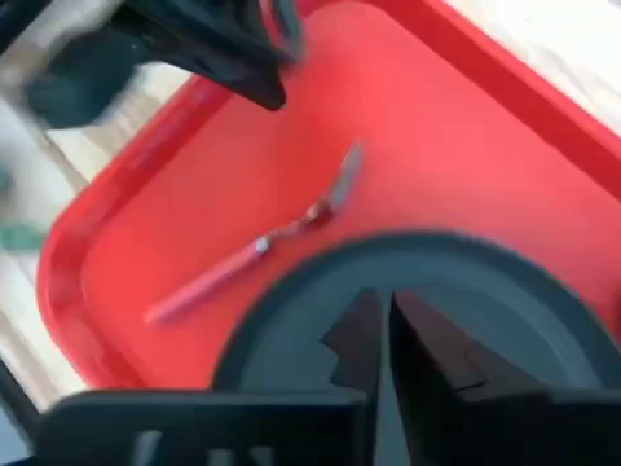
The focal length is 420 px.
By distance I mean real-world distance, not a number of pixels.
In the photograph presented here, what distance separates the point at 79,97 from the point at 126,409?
14.9 centimetres

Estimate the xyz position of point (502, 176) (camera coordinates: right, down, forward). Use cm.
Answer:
(12.7, -3.7, 26.5)

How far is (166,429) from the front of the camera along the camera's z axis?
3.5 cm

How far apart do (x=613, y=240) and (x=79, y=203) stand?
371 millimetres

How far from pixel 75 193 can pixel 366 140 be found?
0.778 ft

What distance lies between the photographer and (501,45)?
0.276 meters

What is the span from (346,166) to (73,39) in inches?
6.87

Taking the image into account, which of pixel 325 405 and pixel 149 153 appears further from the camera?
pixel 149 153

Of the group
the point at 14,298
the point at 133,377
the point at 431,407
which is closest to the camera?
the point at 431,407

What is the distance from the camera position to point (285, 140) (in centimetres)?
30.7

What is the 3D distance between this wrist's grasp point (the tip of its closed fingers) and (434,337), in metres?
0.034

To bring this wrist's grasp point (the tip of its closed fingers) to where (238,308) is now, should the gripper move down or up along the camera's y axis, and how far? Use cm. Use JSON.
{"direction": "down", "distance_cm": 3.5}

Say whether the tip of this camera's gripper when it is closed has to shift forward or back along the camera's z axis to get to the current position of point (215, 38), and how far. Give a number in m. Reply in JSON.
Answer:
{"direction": "forward", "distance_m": 0.087}

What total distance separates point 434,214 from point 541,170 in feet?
0.244

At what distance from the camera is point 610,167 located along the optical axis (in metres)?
0.241

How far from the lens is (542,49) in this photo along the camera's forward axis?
0.269 meters

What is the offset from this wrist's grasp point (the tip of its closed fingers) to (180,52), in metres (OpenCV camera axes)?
(-0.078, -0.100, 0.085)

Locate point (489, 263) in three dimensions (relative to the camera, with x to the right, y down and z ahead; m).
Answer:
(0.105, 0.018, 0.235)

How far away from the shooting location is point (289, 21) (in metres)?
0.262

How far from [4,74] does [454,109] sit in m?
0.383

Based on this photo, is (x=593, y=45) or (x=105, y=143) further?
(x=105, y=143)

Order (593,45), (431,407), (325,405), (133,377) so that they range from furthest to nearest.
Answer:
(133,377)
(593,45)
(431,407)
(325,405)

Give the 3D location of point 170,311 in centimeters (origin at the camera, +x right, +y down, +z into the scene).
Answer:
(-10.1, 5.7, 31.1)

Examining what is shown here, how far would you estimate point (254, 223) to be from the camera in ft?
1.001

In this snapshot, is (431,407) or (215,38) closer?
(431,407)

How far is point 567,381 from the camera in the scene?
0.757 ft

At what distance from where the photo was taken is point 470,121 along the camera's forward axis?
0.274m
